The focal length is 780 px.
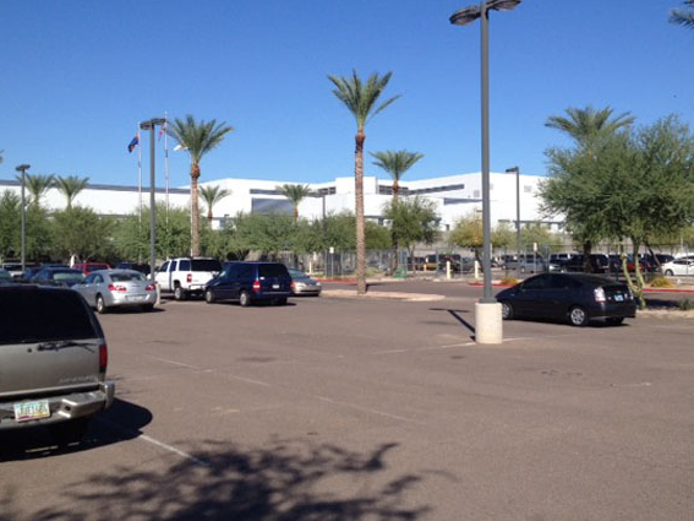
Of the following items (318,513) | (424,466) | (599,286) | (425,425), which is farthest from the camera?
(599,286)

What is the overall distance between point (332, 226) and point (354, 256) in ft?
11.5

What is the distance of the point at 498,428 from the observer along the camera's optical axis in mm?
9016

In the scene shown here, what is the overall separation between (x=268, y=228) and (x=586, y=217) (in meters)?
42.8

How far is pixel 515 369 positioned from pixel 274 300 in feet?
61.6

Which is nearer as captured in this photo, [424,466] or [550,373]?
[424,466]

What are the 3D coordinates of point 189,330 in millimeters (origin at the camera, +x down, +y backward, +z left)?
(1870, -21083, 4236)

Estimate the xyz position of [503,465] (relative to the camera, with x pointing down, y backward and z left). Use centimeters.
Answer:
(195, -745, -150)

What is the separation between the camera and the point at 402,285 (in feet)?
160

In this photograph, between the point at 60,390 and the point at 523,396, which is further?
the point at 523,396

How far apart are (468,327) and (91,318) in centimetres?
1398

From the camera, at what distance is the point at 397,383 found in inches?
481

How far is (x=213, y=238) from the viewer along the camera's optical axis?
6463cm

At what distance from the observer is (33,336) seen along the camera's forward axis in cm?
783

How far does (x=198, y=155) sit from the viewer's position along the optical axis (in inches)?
1886

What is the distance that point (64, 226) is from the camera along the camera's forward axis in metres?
64.4

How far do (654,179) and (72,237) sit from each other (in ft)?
168

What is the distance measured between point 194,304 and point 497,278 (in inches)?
1138

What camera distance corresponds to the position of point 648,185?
79.4 feet

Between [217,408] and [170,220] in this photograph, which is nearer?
[217,408]

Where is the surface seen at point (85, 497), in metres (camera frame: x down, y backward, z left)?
(2.01, -6.74, 2.23)

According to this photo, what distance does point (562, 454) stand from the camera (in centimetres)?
782

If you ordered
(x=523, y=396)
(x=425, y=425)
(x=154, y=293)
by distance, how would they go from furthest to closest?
(x=154, y=293), (x=523, y=396), (x=425, y=425)
